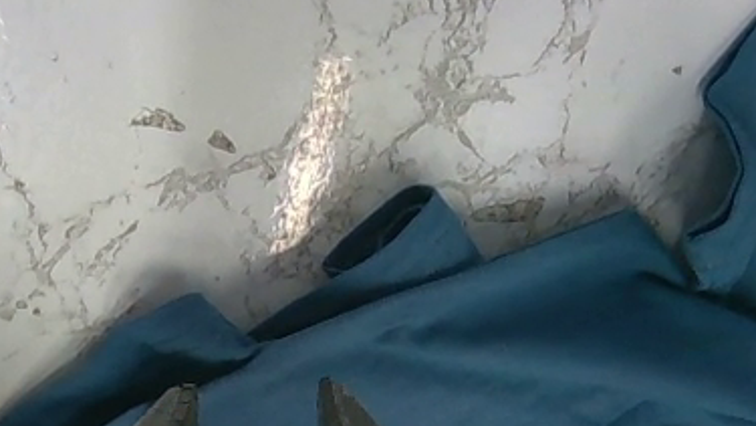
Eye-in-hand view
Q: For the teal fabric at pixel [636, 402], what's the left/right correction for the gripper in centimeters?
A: Approximately 14.2 cm to the right.
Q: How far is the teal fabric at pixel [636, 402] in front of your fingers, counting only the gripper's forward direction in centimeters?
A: Something like 7.9 cm.
